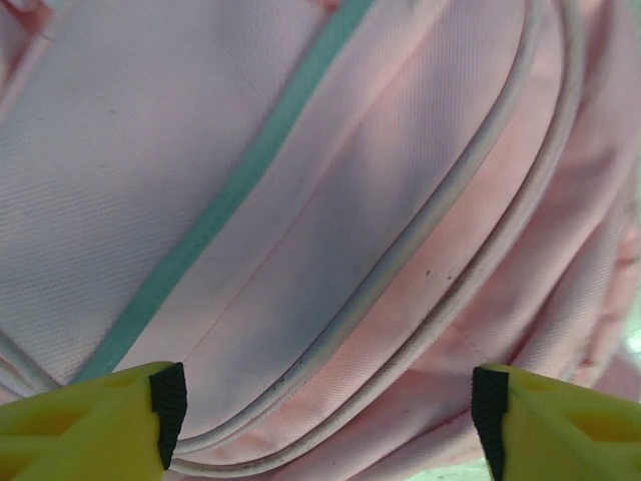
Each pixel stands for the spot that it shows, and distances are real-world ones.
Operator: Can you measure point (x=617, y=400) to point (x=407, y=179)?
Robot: 77 millimetres
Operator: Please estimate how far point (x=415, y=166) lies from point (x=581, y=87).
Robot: 63 millimetres
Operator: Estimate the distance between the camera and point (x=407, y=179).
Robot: 124 millimetres
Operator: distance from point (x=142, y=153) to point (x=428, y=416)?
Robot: 141 millimetres
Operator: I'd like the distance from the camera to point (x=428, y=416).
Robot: 136 millimetres
